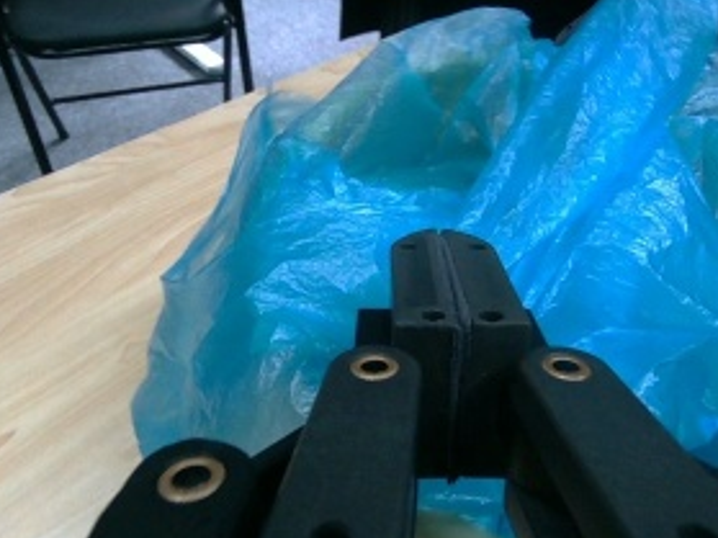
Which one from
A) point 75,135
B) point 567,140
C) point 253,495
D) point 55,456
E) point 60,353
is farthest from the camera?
point 75,135

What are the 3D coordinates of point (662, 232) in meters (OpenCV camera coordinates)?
(0.074, -0.009, 0.132)

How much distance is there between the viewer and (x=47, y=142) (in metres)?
1.464

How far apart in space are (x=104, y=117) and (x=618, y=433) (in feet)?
5.628

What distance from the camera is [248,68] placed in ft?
3.777

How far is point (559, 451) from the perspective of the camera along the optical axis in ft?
0.200

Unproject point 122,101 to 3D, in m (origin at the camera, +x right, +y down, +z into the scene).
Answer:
(-0.670, -0.476, 1.609)

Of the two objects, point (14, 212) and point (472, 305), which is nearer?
point (472, 305)

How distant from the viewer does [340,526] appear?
0.050 meters

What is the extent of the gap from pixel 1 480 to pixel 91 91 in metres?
1.548

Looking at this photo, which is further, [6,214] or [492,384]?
[6,214]

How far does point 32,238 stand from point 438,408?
1.347 ft

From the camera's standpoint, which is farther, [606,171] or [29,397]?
[29,397]

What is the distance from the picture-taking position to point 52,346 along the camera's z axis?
0.349 metres

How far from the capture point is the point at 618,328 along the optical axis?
0.122 metres

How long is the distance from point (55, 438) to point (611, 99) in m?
0.316

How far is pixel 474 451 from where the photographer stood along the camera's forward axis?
8.3 cm

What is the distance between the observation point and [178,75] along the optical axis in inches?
66.29

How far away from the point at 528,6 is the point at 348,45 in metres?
0.722

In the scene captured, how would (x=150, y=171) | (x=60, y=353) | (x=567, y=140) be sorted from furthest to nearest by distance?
(x=150, y=171) → (x=60, y=353) → (x=567, y=140)

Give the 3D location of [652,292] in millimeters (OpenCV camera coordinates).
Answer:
(67, 5, 124)

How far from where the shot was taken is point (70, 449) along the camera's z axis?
30.7 cm

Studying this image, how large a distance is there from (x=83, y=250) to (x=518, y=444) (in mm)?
392
